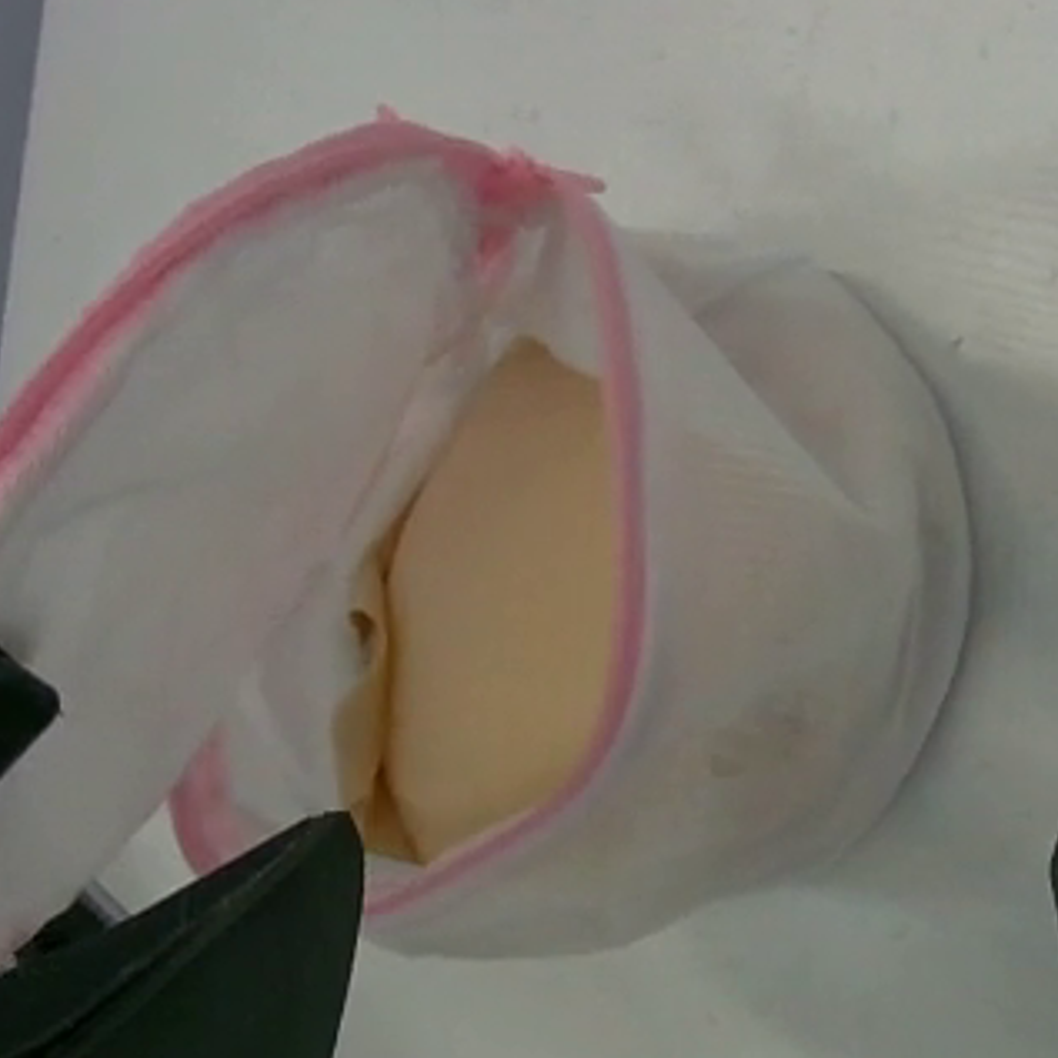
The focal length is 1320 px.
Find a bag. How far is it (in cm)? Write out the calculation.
Pixel: (452, 512)
Edge pixels: (407, 124), (427, 948)
Span in pixels = √((427 − 407)² + (948 − 124)²) = 824 px
Actual span ≈ 13.4 cm
Depth = focal length × actual span / span in pixels = 1320 × 13.4 / 824 = 21.5 cm
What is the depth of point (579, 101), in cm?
38.1
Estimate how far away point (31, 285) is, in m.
0.630
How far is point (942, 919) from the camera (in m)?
0.304
